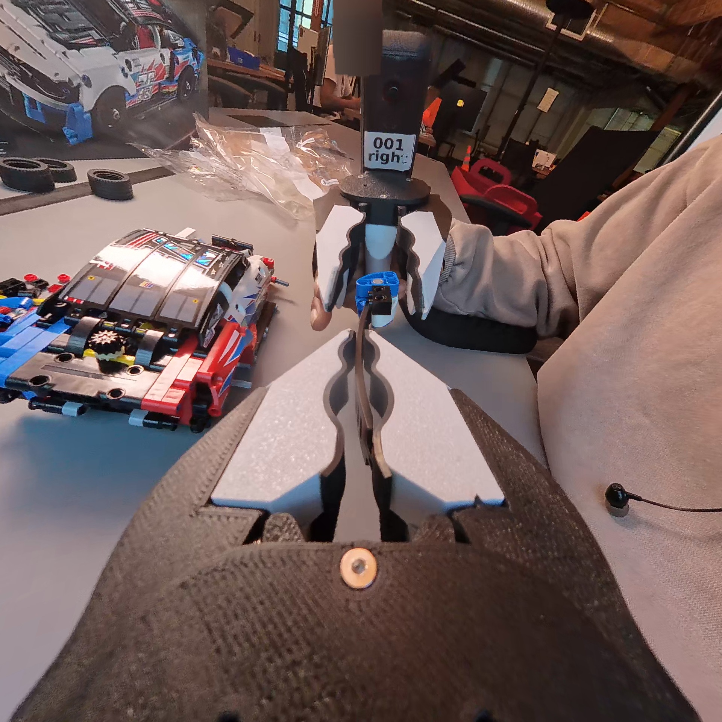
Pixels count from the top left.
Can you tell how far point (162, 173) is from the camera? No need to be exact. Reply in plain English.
Along the camera's viewing axis, point (162, 173) is 49 cm out.
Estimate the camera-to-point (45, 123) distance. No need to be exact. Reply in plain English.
In camera coordinates, point (45, 123) has a depth of 39 cm.
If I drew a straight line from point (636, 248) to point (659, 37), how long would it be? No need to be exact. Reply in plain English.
From point (636, 248) to point (659, 37) it is 716 cm.
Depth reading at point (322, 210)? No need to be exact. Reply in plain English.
Measured from the camera, point (322, 210) is 22 cm away.
